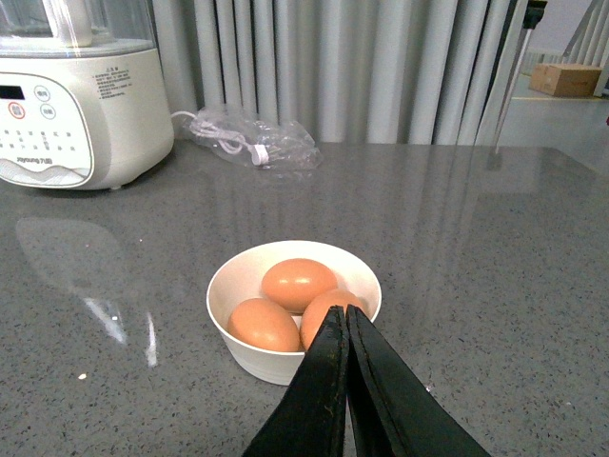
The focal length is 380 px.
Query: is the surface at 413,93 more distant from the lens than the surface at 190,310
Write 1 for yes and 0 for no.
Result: 1
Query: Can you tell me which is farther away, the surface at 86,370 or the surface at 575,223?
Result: surface at 575,223
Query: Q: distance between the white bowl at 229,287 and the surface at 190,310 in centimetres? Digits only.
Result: 5.6
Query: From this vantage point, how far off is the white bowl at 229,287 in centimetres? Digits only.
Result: 28.1
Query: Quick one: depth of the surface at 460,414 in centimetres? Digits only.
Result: 23.3
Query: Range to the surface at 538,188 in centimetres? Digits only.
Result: 53.5
